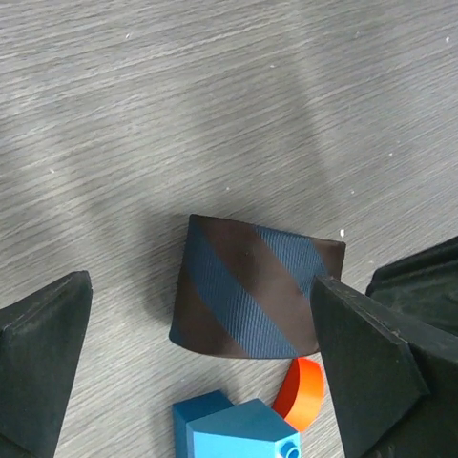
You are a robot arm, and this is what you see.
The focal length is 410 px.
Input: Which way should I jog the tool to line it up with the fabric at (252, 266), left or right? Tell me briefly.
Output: I'd say right.
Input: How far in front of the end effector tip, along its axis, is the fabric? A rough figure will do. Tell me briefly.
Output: About 3 centimetres along the axis.
